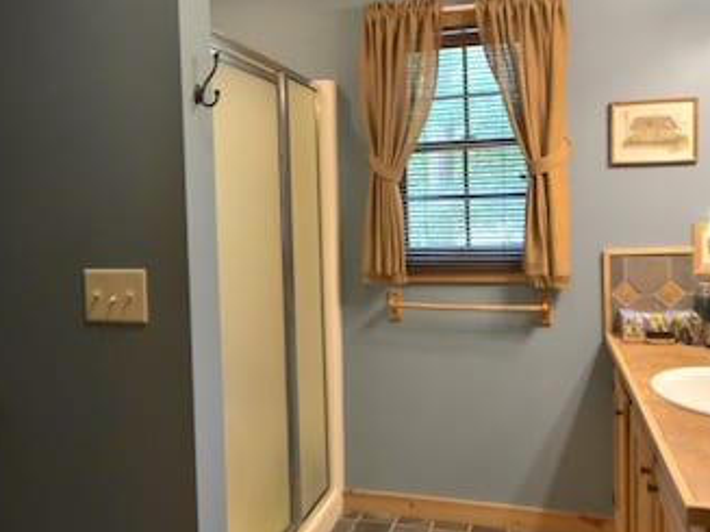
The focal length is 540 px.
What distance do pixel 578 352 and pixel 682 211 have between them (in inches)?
27.2

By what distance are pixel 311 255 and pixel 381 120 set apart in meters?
0.64

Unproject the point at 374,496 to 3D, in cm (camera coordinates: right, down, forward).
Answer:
(10, 102, 255)

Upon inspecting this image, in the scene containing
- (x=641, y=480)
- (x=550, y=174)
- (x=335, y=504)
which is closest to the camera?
(x=641, y=480)

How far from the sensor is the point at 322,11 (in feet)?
7.71

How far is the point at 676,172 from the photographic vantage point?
2.06 m

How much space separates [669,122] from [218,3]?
205 cm

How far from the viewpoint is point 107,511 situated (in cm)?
135

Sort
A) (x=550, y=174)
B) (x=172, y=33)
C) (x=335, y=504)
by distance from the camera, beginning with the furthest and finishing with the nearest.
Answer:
(x=335, y=504), (x=550, y=174), (x=172, y=33)

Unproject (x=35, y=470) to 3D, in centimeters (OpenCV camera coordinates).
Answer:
(-77, 49, 139)

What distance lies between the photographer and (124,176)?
3.98 feet

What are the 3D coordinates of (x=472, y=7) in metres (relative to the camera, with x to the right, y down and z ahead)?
(0.49, -1.08, 2.15)

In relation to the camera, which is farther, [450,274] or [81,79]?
[450,274]

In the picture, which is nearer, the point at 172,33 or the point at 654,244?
the point at 172,33

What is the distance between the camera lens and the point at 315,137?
234 cm

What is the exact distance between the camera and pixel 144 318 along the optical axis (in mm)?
1239

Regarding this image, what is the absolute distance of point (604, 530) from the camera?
7.49ft

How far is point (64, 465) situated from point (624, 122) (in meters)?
2.17

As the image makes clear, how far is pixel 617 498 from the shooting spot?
2.10 m

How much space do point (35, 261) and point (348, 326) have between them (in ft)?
4.66

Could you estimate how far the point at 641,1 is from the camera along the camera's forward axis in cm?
201

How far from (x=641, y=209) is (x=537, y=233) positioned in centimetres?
42
